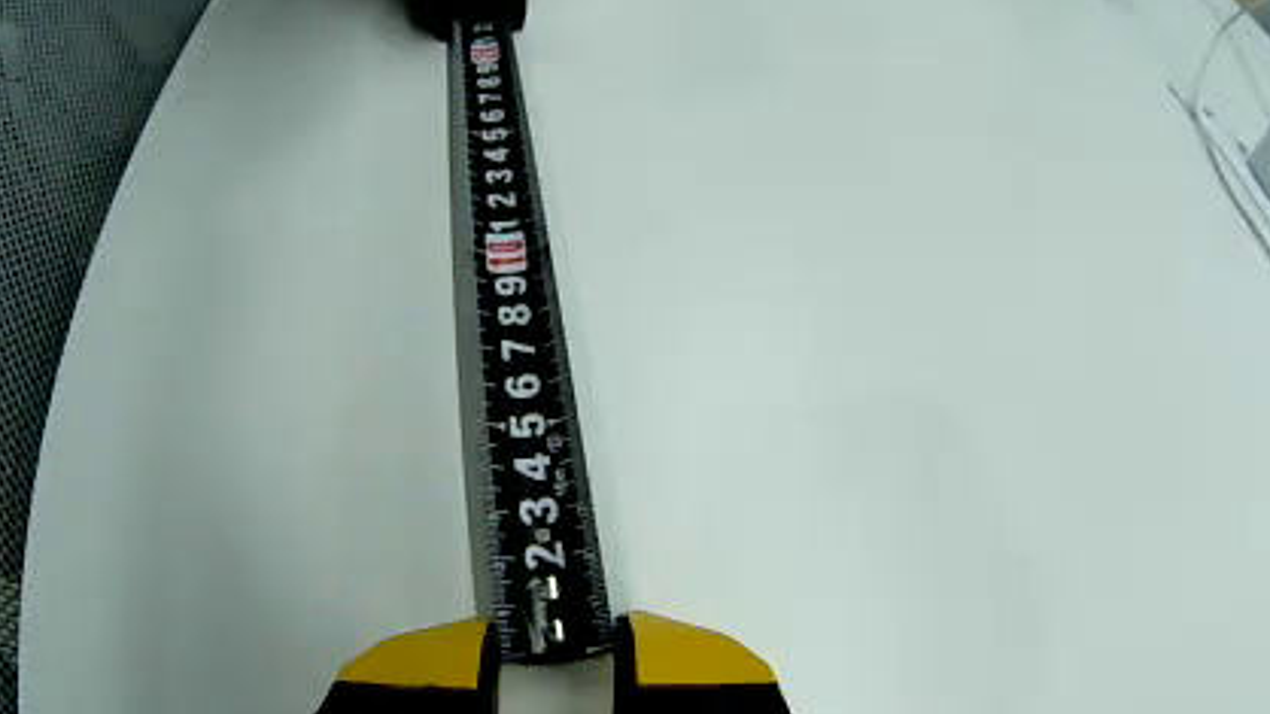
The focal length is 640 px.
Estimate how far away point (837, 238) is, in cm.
17.9
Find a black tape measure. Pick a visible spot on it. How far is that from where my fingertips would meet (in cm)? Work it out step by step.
Where the fingertips would meet: at (576, 596), depth ≈ 12.5 cm
Black tape measure: at (545, 600), depth ≈ 12.2 cm
Forward = object depth − fingertip depth = 12.2 − 12.5 = -0.3 cm
Right of the fingertips ≈ -0.6 cm
Down from the fingertips ≈ -0.1 cm
Straight-line distance = √(forward² + right² + down²) = √((-0.3)² + (-0.6)² + (-0.1)²) = 0.7 cm
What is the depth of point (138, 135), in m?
0.26
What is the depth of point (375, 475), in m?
0.15
